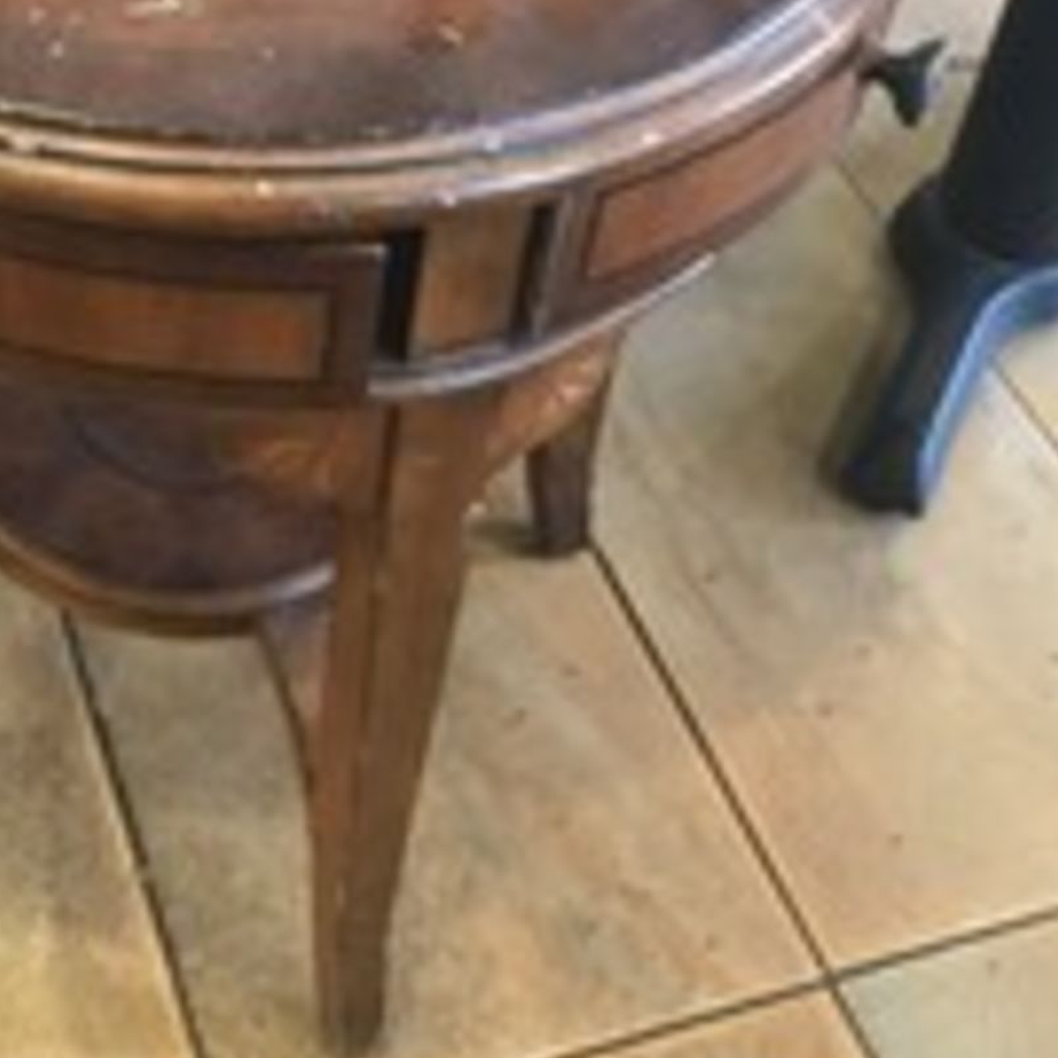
Between the black metal foot seen at [943, 350] and the round wooden table seen at [211, 17], the one lying at greater depth is the black metal foot.
Between the black metal foot seen at [943, 350] and the beige floor tile seen at [908, 634], the distance is 0.20 m.
The image puts the beige floor tile seen at [908, 634] at a depth of 1.99 m.
